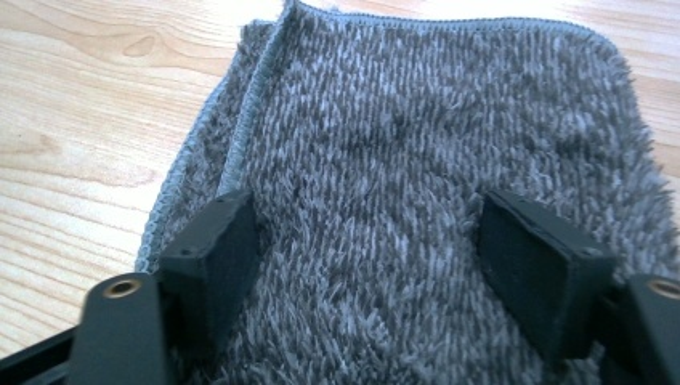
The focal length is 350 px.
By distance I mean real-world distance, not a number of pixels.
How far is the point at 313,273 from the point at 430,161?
43 mm

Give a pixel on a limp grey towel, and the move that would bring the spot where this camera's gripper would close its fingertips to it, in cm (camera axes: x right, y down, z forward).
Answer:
[433,121], offset (1.8, -2.7, -1.3)

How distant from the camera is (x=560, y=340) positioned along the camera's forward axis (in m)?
0.063

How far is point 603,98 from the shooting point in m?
0.095

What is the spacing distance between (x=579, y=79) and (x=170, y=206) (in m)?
0.120

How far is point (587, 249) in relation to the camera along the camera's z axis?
0.060 meters

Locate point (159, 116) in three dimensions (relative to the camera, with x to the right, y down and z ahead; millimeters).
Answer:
(-72, -31, 140)

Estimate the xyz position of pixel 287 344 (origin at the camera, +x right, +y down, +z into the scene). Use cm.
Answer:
(-1.1, 3.3, 7.5)

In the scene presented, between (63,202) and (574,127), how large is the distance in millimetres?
166

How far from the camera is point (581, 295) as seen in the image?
0.060 m

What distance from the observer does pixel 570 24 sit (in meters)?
0.106

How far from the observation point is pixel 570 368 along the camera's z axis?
0.227 ft

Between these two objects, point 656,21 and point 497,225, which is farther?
point 656,21

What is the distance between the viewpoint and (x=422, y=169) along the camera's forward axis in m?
0.094

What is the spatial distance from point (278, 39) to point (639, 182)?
10.4 cm

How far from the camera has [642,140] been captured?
0.089m

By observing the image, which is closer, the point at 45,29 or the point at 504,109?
the point at 504,109

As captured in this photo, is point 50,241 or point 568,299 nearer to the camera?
point 568,299
